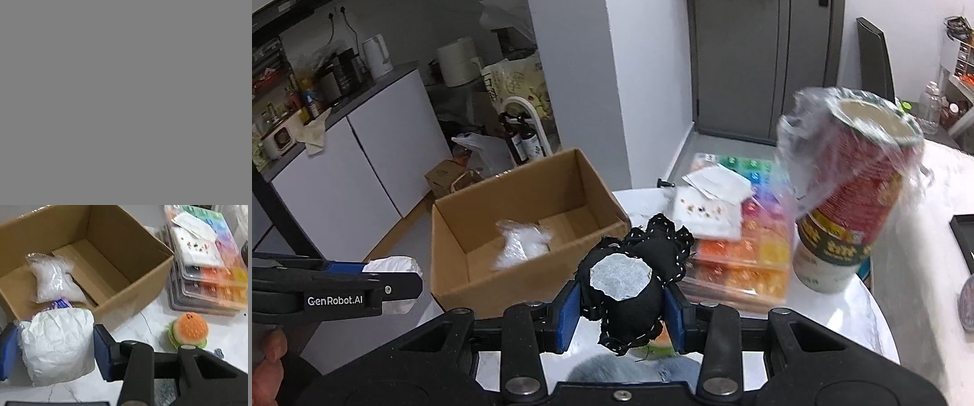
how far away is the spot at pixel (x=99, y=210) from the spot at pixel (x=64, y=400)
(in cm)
Around 26.3 cm.
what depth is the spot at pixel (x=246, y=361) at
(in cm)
Around 38.4 cm.
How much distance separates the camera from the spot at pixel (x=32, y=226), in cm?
Around 31.4 cm.
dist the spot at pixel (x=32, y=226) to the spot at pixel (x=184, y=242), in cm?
Around 22.3 cm.
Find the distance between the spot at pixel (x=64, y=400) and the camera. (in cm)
Around 28.8 cm.
